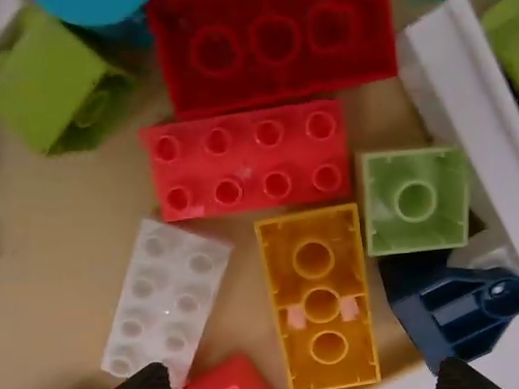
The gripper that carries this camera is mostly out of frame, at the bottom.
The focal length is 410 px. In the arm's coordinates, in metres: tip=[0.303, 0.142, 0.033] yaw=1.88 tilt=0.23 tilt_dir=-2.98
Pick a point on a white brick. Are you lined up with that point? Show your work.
White brick: at (164, 300)
Where the gripper would land: (300, 313)
Offset right in the image ≈ -0.048 m
Offset up in the image ≈ 0.001 m
Image right, in the arm's axes = (cos(yaw), sin(yaw)) = (cos(1.88), sin(1.88)) = (-0.304, 0.953)
Image up, in the arm's axes = (-sin(yaw), cos(yaw)) = (-0.953, -0.304)
Move = offset right × image right + offset up × image up = -0.048 × (-0.304, 0.953) + 0.001 × (-0.953, -0.304) = (0.014, -0.046) m
Goal = tip + move = (0.303, 0.142) + (0.014, -0.046) = (0.317, 0.096) m
Length of the move = √(0.014² + (-0.046)²) = 0.048 m
Lined up (within 0.02 m)? 0.048 ≥ 0.02, so no
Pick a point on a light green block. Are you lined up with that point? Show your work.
Light green block: at (415, 202)
Where the gripper would land: (300, 313)
Offset right in the image ≈ 0.036 m
Offset up in the image ≈ 0.037 m
Image right, in the arm's axes = (cos(yaw), sin(yaw)) = (cos(1.88), sin(1.88)) = (-0.304, 0.953)
Image up, in the arm's axes = (-sin(yaw), cos(yaw)) = (-0.953, -0.304)
Move = offset right × image right + offset up × image up = 0.036 × (-0.304, 0.953) + 0.037 × (-0.953, -0.304) = (-0.046, 0.023) m
Goal = tip + move = (0.303, 0.142) + (-0.046, 0.023) = (0.257, 0.165) m
Length of the move = √((-0.046)² + 0.023²) = 0.051 m
Lined up (within 0.02 m)? 0.051 ≥ 0.02, so no
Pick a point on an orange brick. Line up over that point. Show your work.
Orange brick: at (322, 304)
Where the gripper would land: (300, 313)
Offset right in the image ≈ 0.007 m
Offset up in the image ≈ 0.002 m
Image right, in the arm's axes = (cos(yaw), sin(yaw)) = (cos(1.88), sin(1.88)) = (-0.304, 0.953)
Image up, in the arm's axes = (-sin(yaw), cos(yaw)) = (-0.953, -0.304)
Move = offset right × image right + offset up × image up = 0.007 × (-0.304, 0.953) + 0.002 × (-0.953, -0.304) = (-0.004, 0.006) m
Goal = tip + move = (0.303, 0.142) + (-0.004, 0.006) = (0.299, 0.148) m
Length of the move = √((-0.004)² + 0.006²) = 0.007 m
Lined up before the move (within 0.02 m)? 0.007 < 0.02, so yes
